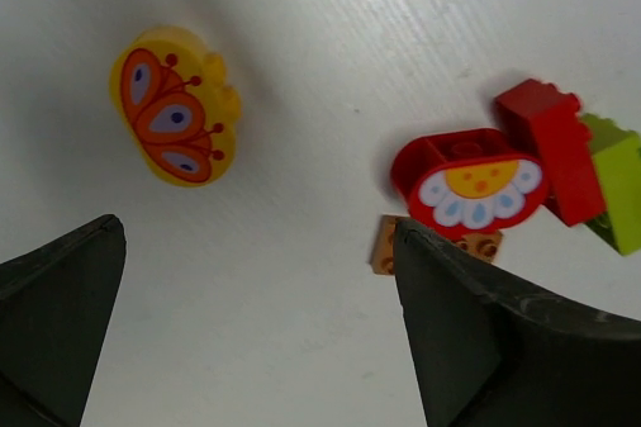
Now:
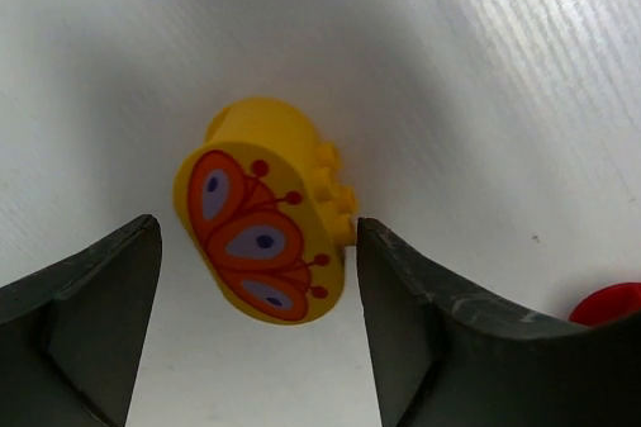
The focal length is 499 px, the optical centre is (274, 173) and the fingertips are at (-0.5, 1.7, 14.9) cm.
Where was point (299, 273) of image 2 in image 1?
[203, 140]
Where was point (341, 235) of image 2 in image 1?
[231, 112]
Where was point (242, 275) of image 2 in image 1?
[162, 148]
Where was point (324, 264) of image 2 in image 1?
[220, 131]
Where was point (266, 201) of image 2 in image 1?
[176, 84]
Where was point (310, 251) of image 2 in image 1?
[210, 122]
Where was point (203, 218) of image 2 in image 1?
[132, 103]
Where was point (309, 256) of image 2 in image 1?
[209, 126]
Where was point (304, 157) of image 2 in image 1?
[200, 52]
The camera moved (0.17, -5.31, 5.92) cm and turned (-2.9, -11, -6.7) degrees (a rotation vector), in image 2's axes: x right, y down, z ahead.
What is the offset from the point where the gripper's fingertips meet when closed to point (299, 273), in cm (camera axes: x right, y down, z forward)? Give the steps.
In image 1: (203, 140)
Lens distortion: small
Without the rotation = (203, 140) rotated by (2.9, 11, 6.7) degrees = (305, 112)
Disparity in y = 112 - 273 = -161 px
Pixels from centre = 112 - 173 = -61 px
Depth = (focal length * move down - pixels from centre * move ahead) / disparity = (499 * (-5.31) - (-61) * 5.92) / (-161) = (-2649.69 - (-361.12)) / (-161) = -2288.57 / (-161) = 14.2 cm
Right of the camera = (x - centre x) * depth / focal length = (299 - 274) * 14.2 / 499 = 0.7 cm
Down from the camera = (y - centre y) * depth / focal length = (273 - 173) * 14.2 / 499 = 2.8 cm
Offset = (right, down, depth) - fingertips = (0.7, 2.8, 14.2) - (-0.5, 1.7, 14.9) = (1.2, 1.1, -0.7) cm
Between the fingers? yes
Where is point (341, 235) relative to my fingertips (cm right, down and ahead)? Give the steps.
In image 1: (231, 112)
Lens distortion: small
Without the rotation = (231, 112) rotated by (2.9, 11, 6.7) degrees = (336, 87)
Disparity in y = 87 - 235 = -148 px
Pixels from centre = 87 - 173 = -86 px
Depth = (focal length * move down - pixels from centre * move ahead) / disparity = (499 * (-5.31) - (-86) * 5.92) / (-148) = (-2649.69 - (-509.12)) / (-148) = -2140.57 / (-148) = 14.5 cm
Right of the camera = (x - centre x) * depth / focal length = (341 - 274) * 14.5 / 499 = 1.9 cm
Down from the camera = (y - centre y) * depth / focal length = (235 - 173) * 14.5 / 499 = 1.8 cm
Offset = (right, down, depth) - fingertips = (1.9, 1.8, 14.5) - (-0.5, 1.7, 14.9) = (2.4, 0.1, -0.4) cm
Between the fingers? maybe
